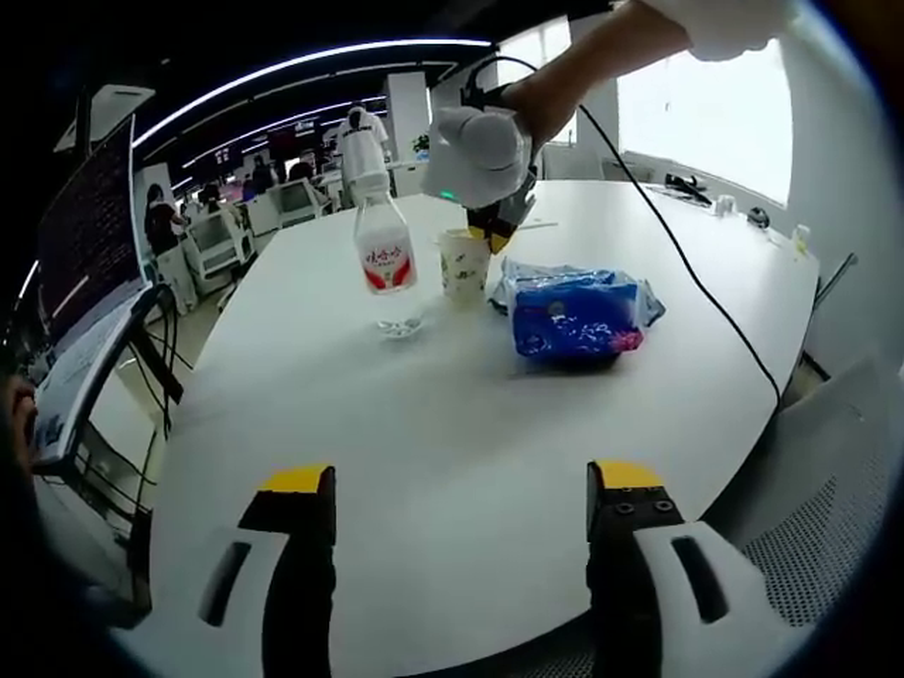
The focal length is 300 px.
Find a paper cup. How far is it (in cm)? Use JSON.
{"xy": [462, 253], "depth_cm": 32.4}
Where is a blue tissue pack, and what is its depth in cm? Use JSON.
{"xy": [569, 311], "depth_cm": 27.9}
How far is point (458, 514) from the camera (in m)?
0.172
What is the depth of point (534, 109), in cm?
17.3
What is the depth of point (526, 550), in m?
0.147
